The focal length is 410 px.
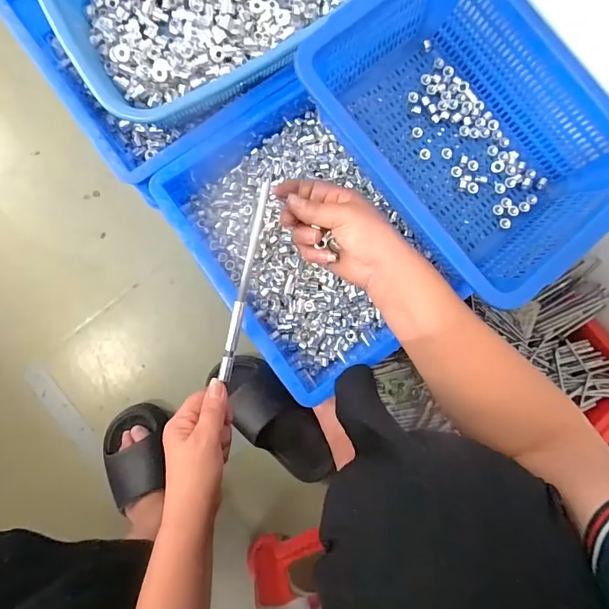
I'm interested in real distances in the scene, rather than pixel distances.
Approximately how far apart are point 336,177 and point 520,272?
0.22 m

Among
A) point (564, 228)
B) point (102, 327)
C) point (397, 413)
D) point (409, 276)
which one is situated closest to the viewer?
point (409, 276)

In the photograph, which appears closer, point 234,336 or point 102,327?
point 234,336

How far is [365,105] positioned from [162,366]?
555mm

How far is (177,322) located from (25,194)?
1.276 feet

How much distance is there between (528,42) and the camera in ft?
1.34

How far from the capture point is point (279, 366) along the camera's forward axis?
1.447 ft

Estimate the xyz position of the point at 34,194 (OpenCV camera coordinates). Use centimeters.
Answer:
(-52.0, -21.1, 75.9)

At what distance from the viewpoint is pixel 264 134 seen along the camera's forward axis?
0.50 meters

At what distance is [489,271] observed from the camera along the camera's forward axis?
0.43 meters

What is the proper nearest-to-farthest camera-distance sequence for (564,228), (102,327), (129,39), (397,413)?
(564,228), (129,39), (397,413), (102,327)

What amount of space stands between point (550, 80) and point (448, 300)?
26.2 cm

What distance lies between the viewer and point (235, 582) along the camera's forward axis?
0.69 meters

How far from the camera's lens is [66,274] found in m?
0.74

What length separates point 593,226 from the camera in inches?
15.23

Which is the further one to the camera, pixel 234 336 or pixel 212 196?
pixel 212 196

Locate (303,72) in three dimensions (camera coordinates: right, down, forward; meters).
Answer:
(-0.001, -0.208, 0.355)

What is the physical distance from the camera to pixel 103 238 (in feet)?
2.41

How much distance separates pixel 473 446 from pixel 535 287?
156 millimetres

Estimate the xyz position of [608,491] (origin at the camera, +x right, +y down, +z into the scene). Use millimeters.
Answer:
(175, 107, 250)

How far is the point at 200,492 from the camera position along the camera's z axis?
364 millimetres

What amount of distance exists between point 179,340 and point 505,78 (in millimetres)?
634

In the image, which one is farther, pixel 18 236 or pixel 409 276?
pixel 18 236
